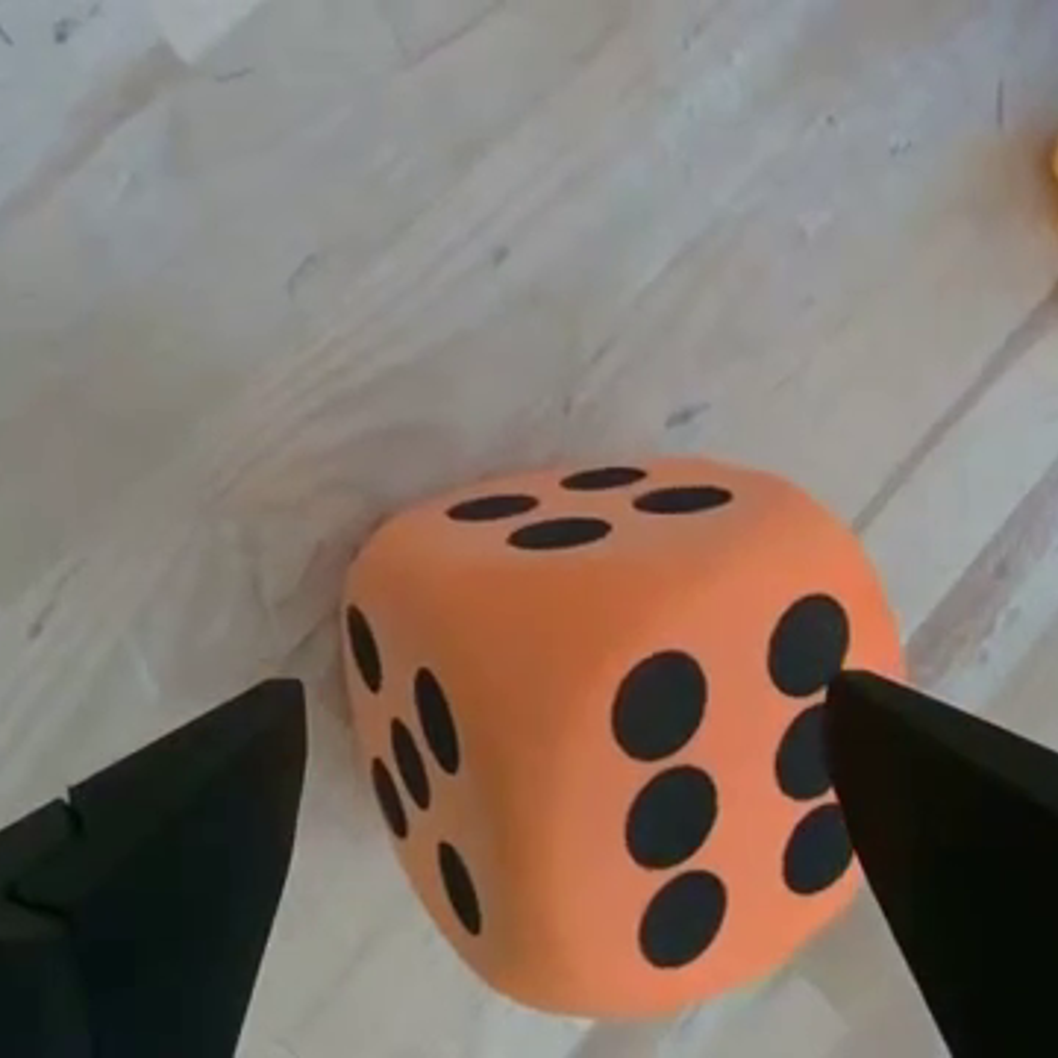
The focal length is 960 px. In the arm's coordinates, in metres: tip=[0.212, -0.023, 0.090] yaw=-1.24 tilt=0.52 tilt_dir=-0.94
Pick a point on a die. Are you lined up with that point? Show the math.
Die: pixel (612, 733)
Spot straight below the gripper: (384, 601)
Gap right in the picture ≈ 0.017 m
Gap up in the picture ≈ -0.012 m
Picture right, in the arm's axes = (cos(yaw), sin(yaw)) = (cos(-1.24), sin(-1.24)) = (0.325, -0.946)
Picture up, in the arm's axes = (-sin(yaw), cos(yaw)) = (0.946, 0.325)
Move = gap right × picture right + gap up × picture up = 0.017 × (0.325, -0.946) + (-0.012) × (0.946, 0.325) = (-0.006, -0.020) m
Target = tip + move = (0.212, -0.023) + (-0.006, -0.020) = (0.206, -0.043) m
Length of the move = √((-0.006)² + (-0.020)²) = 0.021 m
Lined up (within 0.02 m)? 0.021 ≥ 0.02, so no
